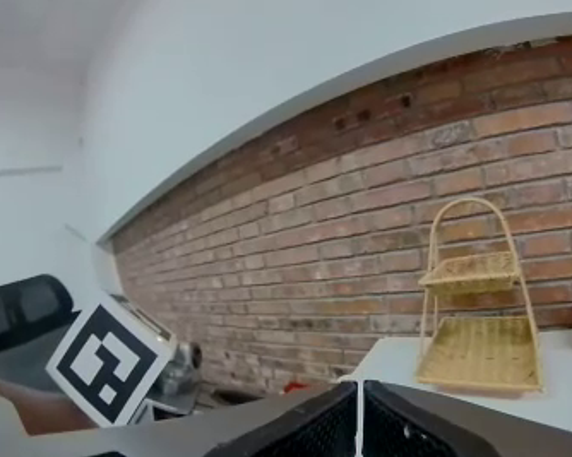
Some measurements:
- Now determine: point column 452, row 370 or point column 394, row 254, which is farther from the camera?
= point column 394, row 254
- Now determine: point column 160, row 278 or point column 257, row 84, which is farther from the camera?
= point column 160, row 278
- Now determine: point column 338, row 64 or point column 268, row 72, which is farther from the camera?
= point column 268, row 72
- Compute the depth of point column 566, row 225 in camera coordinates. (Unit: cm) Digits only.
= 35.1
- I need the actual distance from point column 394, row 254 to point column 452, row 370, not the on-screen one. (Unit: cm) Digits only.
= 32.8
